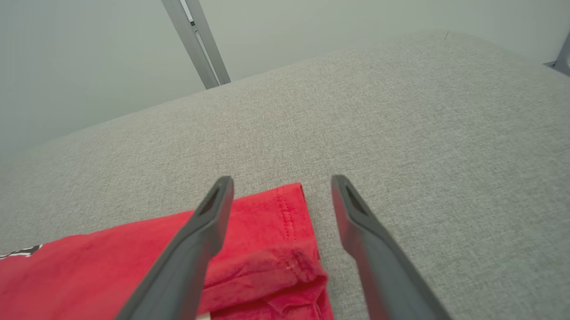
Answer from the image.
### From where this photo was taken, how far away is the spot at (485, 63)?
About 28.1 centimetres.

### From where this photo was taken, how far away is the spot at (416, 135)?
About 21.3 centimetres.

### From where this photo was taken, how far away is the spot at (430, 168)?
About 18.6 centimetres.

